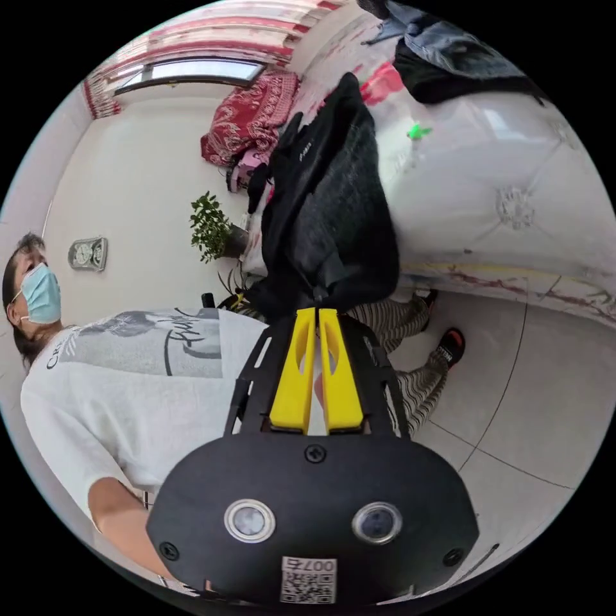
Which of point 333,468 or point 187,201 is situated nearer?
point 333,468

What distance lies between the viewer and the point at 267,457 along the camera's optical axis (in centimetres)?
4.3

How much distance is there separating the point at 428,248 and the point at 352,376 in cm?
18.7

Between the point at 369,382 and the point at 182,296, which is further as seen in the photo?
the point at 182,296

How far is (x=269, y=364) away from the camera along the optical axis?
0.263 ft

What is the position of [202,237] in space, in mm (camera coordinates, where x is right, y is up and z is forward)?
(-676, 496, 968)

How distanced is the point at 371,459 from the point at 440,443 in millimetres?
1098

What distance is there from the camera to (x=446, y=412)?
0.669 metres

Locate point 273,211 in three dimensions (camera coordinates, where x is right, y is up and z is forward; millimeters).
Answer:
(-106, 314, 488)

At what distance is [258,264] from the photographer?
0.813m

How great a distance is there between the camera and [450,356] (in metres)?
0.604

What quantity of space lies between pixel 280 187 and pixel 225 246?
0.717 m

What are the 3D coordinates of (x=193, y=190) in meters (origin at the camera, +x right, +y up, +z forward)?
(-1.021, 1.104, 1.172)

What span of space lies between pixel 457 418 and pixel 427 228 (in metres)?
0.964

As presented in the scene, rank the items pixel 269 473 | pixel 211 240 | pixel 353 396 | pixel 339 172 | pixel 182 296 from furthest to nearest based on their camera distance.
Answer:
pixel 182 296 > pixel 211 240 > pixel 339 172 > pixel 353 396 > pixel 269 473

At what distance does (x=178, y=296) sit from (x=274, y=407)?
5.474 feet

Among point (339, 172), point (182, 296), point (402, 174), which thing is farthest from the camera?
point (182, 296)

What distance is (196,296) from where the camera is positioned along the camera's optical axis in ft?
4.493

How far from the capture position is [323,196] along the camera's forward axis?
0.913ft

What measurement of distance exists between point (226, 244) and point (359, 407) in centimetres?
118.9

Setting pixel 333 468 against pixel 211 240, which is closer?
pixel 333 468

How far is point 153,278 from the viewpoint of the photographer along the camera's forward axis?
118.2 cm

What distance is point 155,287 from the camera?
1202mm
